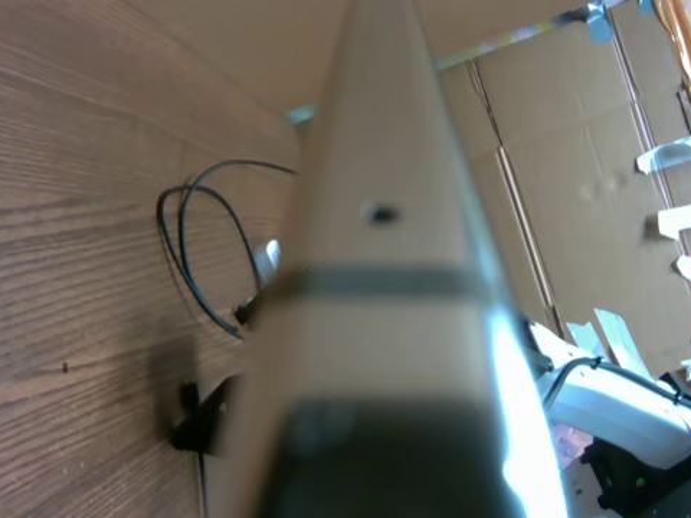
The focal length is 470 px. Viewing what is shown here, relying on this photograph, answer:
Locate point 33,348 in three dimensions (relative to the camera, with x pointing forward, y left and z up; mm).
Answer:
(306, 194, -56)

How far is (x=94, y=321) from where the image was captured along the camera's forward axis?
0.358 meters

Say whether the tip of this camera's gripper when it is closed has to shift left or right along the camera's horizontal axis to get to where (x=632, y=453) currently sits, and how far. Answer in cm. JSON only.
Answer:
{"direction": "right", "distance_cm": 23.8}

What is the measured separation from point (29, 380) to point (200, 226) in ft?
0.918

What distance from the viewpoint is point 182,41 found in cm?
66.5

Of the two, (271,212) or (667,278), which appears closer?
(271,212)

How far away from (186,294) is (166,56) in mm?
323

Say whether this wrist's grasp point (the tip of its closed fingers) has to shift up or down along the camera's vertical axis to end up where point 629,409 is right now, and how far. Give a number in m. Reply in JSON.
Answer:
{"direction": "down", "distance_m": 0.085}

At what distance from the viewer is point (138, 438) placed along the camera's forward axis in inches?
14.25

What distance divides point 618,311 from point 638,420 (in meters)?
0.775

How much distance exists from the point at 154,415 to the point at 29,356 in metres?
0.114

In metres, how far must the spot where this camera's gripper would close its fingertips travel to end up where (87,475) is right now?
0.295

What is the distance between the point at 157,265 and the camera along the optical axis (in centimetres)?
45.3

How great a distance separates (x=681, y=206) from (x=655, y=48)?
353mm

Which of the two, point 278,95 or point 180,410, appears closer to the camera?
point 180,410

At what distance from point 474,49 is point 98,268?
0.954 m

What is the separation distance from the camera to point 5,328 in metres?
0.294

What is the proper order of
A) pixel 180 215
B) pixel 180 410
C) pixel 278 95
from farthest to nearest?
pixel 278 95 → pixel 180 215 → pixel 180 410

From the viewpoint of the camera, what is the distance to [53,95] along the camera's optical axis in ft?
1.299

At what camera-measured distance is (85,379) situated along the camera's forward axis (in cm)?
33.5

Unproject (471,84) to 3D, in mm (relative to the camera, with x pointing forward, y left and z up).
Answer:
(1056, -291, 404)

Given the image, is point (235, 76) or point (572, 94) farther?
point (572, 94)

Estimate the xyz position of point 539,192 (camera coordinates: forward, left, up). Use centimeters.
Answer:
(103.8, -44.4, 15.4)

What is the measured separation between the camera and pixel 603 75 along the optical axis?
3.247 feet

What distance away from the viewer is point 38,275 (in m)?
0.327

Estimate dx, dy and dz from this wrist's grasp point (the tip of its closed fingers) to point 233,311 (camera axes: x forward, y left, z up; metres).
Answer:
(0.466, 0.137, -0.028)

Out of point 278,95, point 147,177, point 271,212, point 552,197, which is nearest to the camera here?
point 147,177
